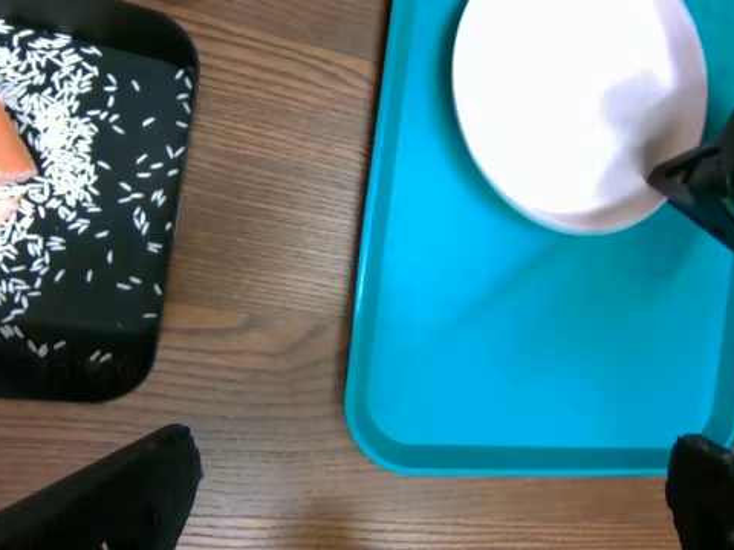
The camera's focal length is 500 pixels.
Input: How much space is there between your fingertips and the black tray at pixel x=84, y=313?
Output: The gap is 24.7 centimeters.
